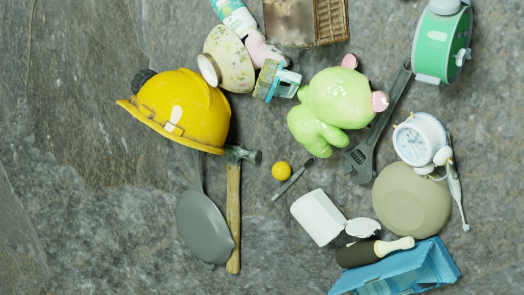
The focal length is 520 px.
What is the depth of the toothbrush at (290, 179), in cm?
108.9
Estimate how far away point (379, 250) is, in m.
0.976
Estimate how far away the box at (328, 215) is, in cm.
102.3
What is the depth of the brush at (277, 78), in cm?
99.5
